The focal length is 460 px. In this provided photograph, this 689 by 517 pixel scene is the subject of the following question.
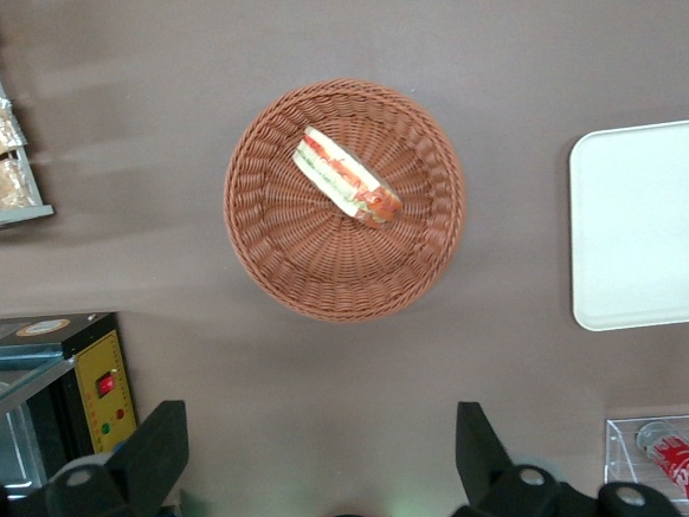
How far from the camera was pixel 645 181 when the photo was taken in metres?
0.57

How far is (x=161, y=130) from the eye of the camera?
611 mm

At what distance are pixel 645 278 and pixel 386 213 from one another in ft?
1.21

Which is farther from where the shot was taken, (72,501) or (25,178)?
(25,178)

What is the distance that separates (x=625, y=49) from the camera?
0.55 meters

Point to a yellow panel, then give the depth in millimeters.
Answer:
(102, 386), 620 millimeters

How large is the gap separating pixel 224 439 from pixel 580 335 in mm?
545

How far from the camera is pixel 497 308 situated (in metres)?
0.63

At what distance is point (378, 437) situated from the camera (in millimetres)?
682

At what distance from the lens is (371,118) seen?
0.57 m

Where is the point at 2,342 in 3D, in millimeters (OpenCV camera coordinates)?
(-418, 103, 573)

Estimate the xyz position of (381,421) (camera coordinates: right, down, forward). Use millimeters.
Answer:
(56, 242, 677)

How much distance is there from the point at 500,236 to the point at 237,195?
1.132 ft

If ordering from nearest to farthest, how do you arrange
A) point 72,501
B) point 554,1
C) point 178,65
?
point 72,501 → point 554,1 → point 178,65

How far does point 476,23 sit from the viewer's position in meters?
0.55

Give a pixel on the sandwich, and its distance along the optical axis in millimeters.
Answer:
(347, 176), 495 millimeters

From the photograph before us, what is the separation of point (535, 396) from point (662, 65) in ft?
1.52

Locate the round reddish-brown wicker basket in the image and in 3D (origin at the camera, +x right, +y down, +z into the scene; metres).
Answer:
[275, 244], at (-0.092, -0.019, 0.617)

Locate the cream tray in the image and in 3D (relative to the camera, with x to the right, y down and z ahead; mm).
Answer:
(652, 220), at (404, -50, 584)

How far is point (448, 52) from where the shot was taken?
564 mm
